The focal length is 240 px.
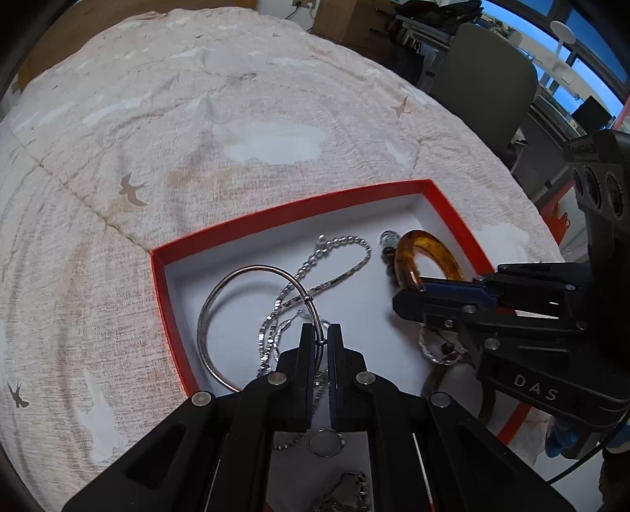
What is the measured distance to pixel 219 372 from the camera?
0.113 m

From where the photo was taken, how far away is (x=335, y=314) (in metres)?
0.144

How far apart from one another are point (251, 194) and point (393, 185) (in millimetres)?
101

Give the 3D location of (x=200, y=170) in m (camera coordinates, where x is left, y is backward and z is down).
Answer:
(0.093, -0.161, -0.076)

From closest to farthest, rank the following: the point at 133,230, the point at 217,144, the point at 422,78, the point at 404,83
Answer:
the point at 133,230 < the point at 217,144 < the point at 404,83 < the point at 422,78

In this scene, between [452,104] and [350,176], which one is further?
[452,104]

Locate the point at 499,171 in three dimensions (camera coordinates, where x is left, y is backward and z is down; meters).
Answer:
(-0.285, -0.284, -0.153)

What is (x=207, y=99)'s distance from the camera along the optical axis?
226mm

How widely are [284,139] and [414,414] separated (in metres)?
0.228

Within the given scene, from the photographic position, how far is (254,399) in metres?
0.066

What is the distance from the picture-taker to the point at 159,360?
104mm

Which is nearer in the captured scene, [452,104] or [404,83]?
[404,83]

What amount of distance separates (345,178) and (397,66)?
4.863ft

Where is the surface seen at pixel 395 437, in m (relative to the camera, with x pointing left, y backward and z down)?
(-0.021, -0.052, 0.046)

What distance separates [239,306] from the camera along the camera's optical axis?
0.131 m

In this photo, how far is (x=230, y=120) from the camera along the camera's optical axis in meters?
0.203

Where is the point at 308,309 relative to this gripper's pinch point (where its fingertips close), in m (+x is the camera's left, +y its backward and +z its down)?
(0.006, -0.010, -0.011)

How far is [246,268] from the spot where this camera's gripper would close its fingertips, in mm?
54

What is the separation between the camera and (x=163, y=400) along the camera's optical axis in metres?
0.095

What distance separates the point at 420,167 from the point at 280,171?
0.526 feet

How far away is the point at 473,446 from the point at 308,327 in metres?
0.088

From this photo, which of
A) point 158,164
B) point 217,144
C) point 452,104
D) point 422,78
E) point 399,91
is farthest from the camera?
point 422,78

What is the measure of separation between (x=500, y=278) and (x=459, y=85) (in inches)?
37.78

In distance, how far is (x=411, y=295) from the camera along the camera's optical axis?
12.8 cm

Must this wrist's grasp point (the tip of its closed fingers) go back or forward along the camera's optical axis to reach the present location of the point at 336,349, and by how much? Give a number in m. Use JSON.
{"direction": "back", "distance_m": 0.035}

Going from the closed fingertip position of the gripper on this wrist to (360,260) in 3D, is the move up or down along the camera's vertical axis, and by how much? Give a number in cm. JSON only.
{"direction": "up", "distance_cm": 4.0}

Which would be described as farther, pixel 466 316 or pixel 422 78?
pixel 422 78
